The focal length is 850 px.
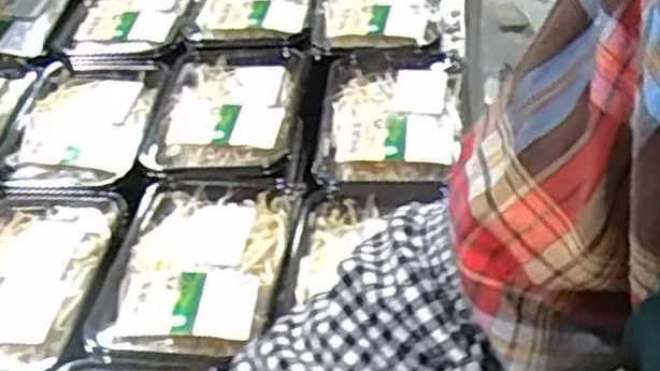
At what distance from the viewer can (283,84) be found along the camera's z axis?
76.3cm

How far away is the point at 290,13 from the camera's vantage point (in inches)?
33.39

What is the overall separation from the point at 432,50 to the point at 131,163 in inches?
11.48

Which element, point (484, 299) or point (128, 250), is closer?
point (484, 299)

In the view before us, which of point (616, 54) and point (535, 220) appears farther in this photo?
point (535, 220)

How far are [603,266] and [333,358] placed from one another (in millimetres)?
117

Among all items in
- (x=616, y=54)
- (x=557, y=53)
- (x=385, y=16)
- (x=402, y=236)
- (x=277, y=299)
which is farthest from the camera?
(x=385, y=16)

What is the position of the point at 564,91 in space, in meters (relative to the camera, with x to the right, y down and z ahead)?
(0.078, -0.031, 0.284)

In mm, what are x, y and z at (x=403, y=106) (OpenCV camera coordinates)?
(62, -66, 719)

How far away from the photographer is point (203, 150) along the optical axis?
0.697m

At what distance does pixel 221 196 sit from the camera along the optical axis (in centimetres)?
66.4

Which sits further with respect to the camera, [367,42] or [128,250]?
[367,42]

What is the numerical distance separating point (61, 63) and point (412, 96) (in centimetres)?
34.4

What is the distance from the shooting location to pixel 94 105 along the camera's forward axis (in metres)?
0.769

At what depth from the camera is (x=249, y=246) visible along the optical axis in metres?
0.615

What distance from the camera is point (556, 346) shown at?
0.321 m

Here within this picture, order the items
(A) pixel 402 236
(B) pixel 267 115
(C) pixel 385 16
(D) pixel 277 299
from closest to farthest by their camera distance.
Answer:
(A) pixel 402 236 → (D) pixel 277 299 → (B) pixel 267 115 → (C) pixel 385 16

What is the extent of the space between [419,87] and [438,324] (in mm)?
440

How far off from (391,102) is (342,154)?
0.253ft

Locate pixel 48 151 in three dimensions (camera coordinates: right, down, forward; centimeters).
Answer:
(-23.8, -2.9, 71.5)

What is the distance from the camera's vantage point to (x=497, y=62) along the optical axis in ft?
7.807

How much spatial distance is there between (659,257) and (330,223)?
0.406m

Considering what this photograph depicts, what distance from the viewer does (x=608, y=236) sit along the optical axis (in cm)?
27.3
